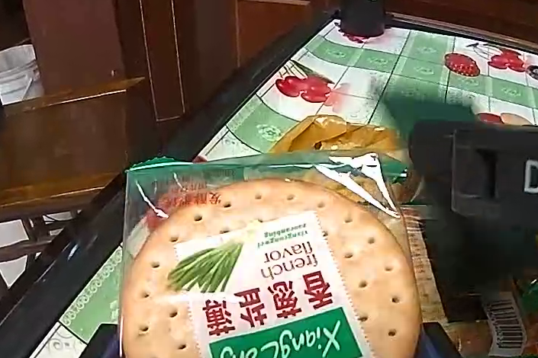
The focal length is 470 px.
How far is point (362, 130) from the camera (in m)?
0.30
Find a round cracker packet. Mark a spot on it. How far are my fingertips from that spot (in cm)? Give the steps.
Where the fingertips would meet: at (267, 328), depth ≈ 13.1 cm
Round cracker packet: at (268, 306), depth ≈ 10.8 cm
Ahead = object depth - fingertip depth = 10.8 - 13.1 = -2.3 cm
Right of the fingertips ≈ 0.0 cm
Down from the fingertips ≈ -1.1 cm
Total distance = √(ahead² + right² + down²) = √((-2.3)² + 0.0² + (-1.1)²) = 2.5 cm
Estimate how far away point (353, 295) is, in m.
0.11
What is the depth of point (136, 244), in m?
0.12
